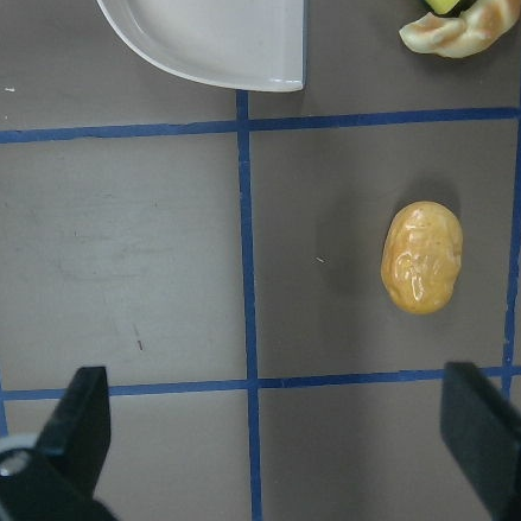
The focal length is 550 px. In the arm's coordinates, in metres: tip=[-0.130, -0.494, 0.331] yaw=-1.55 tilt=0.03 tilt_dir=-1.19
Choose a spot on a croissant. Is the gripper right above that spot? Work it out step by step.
Croissant: pixel (458, 37)
Spot straight below the gripper: (245, 205)
Gap right in the picture ≈ 0.168 m
Gap up in the picture ≈ 0.135 m
Picture right, in the arm's axes = (cos(yaw), sin(yaw)) = (cos(-1.55), sin(-1.55)) = (0.021, -1.000)
Picture up, in the arm's axes = (-sin(yaw), cos(yaw)) = (1.000, 0.021)
Move = gap right × picture right + gap up × picture up = 0.168 × (0.021, -1.000) + 0.135 × (1.000, 0.021) = (0.139, -0.165) m
Target = tip + move = (-0.130, -0.494) + (0.139, -0.165) = (0.009, -0.659) m
Distance to move = √(0.139² + (-0.165)²) = 0.216 m
Lined up (within 0.02 m)? 0.216 ≥ 0.02, so no
